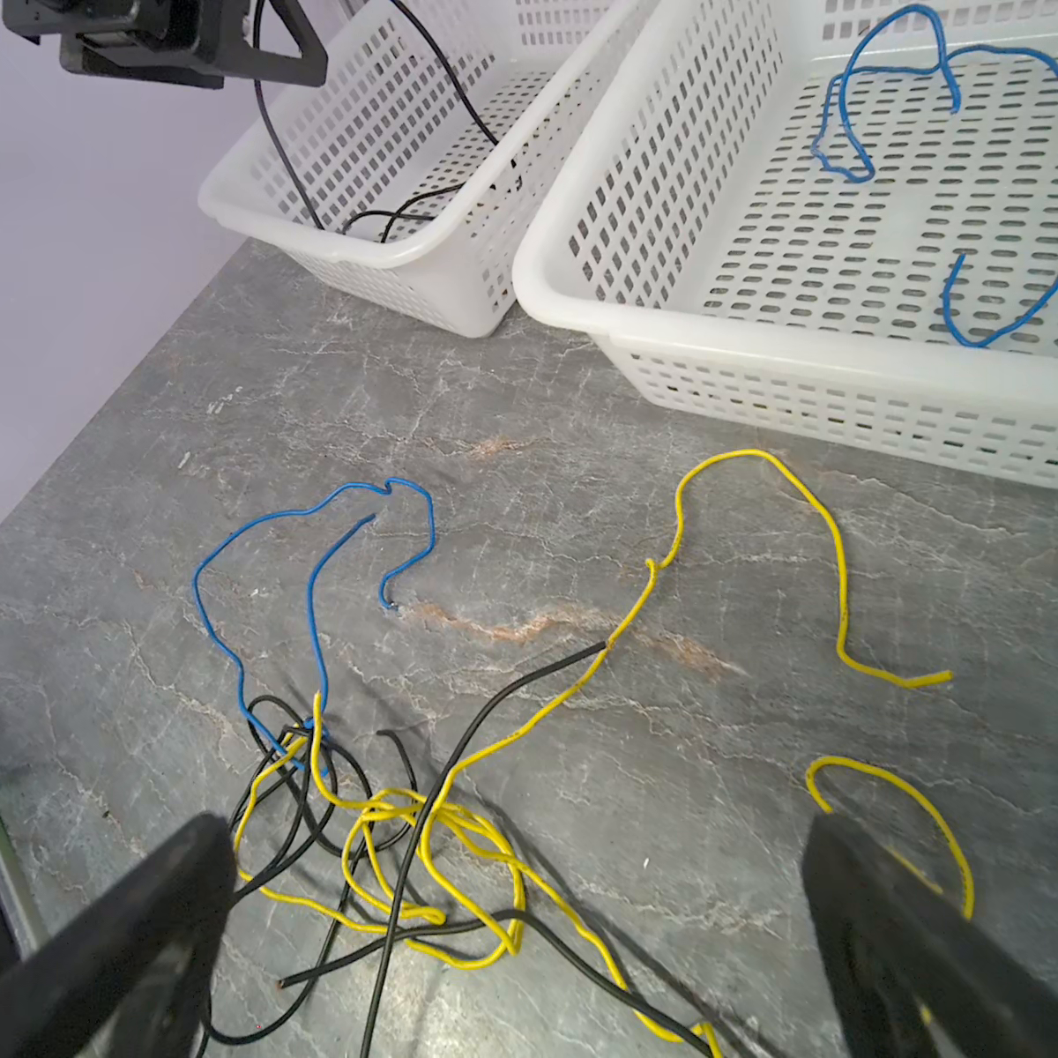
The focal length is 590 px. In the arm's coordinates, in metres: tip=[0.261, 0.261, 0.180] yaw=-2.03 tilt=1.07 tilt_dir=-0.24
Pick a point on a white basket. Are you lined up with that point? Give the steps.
White basket: at (751, 277)
Going straight down, the gripper lands at: (672, 880)
Gap right in the image ≈ 0.086 m
Gap up in the image ≈ 0.276 m
Image right, in the arm's axes = (cos(yaw), sin(yaw)) = (cos(-2.03), sin(-2.03)) = (-0.443, -0.896)
Image up, in the arm's axes = (-sin(yaw), cos(yaw)) = (0.896, -0.443)
Move = gap right × image right + gap up × image up = 0.086 × (-0.443, -0.896) + 0.276 × (0.896, -0.443) = (0.209, -0.199) m
Target = tip + move = (0.261, 0.261) + (0.209, -0.199) = (0.470, 0.062) m
Distance to move = √(0.209² + (-0.199)²) = 0.289 m
Lined up (within 0.02 m)? 0.289 ≥ 0.02, so no
